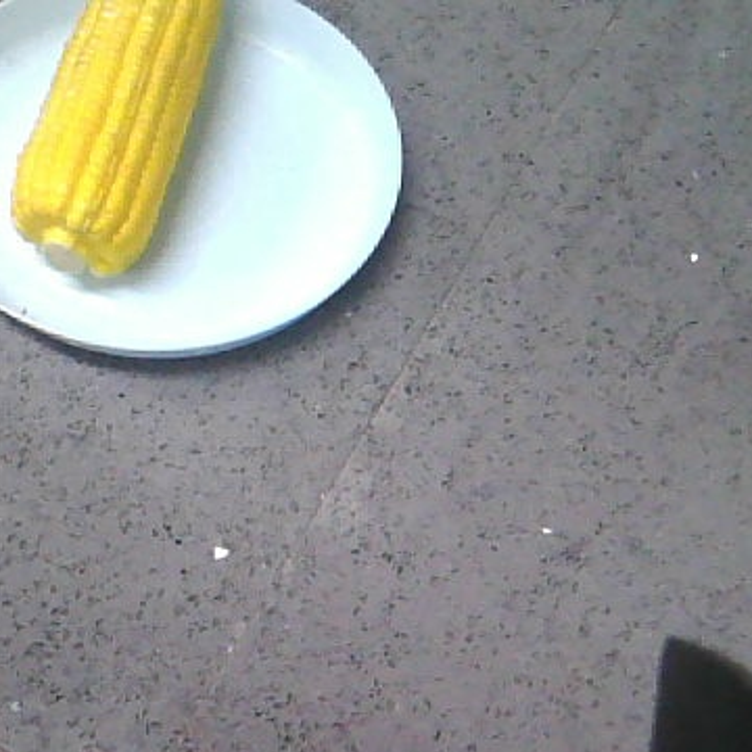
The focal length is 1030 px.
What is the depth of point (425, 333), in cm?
38.4
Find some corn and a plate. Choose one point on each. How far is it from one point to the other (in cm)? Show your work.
Corn: pixel (105, 141), depth ≈ 34.7 cm
Plate: pixel (287, 178), depth ≈ 40.7 cm
Gap in the image plane ≈ 6.0 cm
Depth gap = 40.7 - 34.7 = 6.0 cm
Total distance = sqrt(gap in the image plane^2 + depth gap^2) = sqrt(6.0^2 + 6.0^2) = 8.5 cm
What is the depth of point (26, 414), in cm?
35.6
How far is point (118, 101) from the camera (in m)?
0.353
